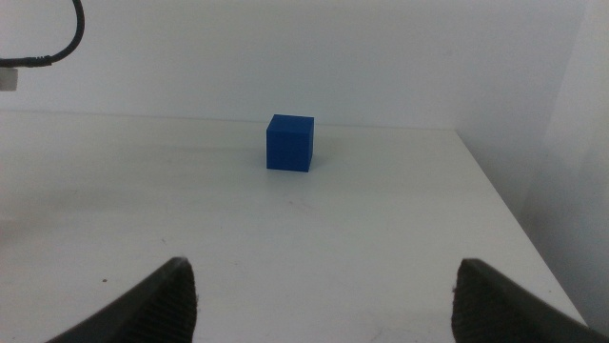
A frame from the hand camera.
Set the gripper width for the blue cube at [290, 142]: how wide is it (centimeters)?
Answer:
approx. 5.3 cm
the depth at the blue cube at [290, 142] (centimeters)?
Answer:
approx. 48.9 cm
